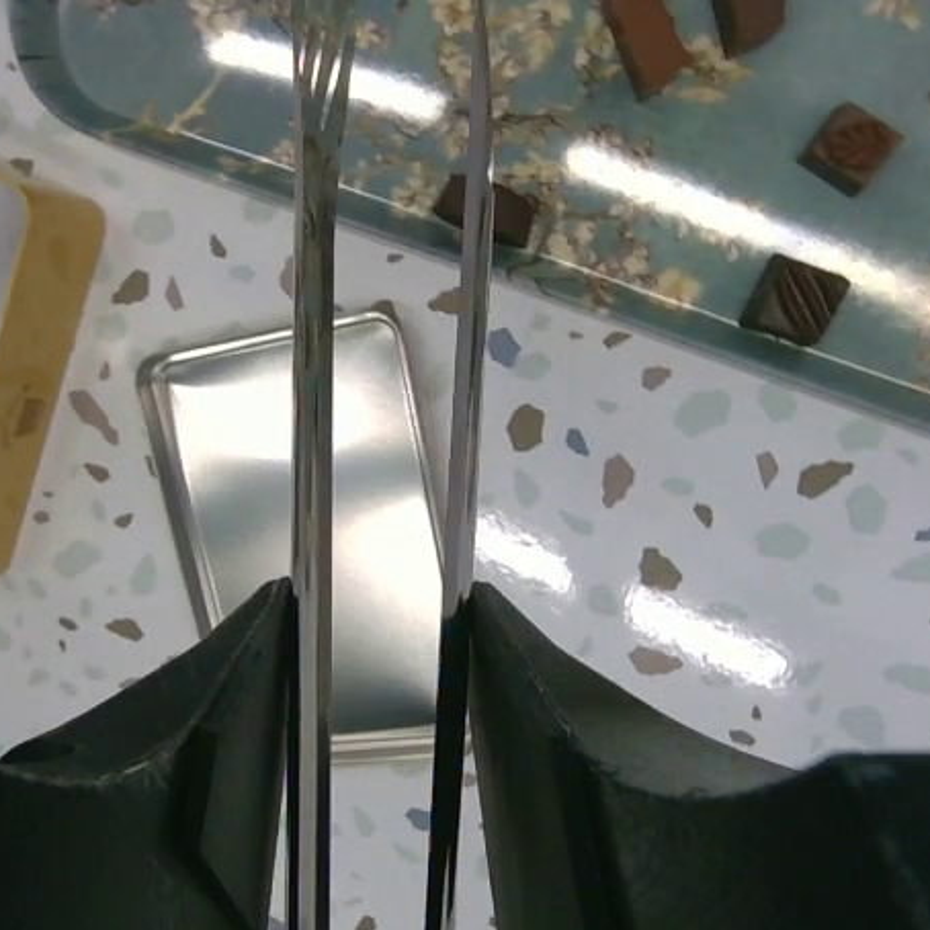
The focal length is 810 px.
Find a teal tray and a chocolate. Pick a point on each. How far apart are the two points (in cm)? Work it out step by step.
Teal tray: at (672, 193), depth: about 28.2 cm
Chocolate: at (795, 298), depth: about 26.7 cm
Gap across the image: about 5.4 cm
Depth gap = 28.2 - 26.7 = 1.5 cm
Total distance = sqrt(gap across the image^2 + depth gap^2) = sqrt(5.4^2 + 1.5^2) = 5.6 cm
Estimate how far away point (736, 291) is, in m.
0.285
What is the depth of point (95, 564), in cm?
38.0
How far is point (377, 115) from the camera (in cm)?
30.0
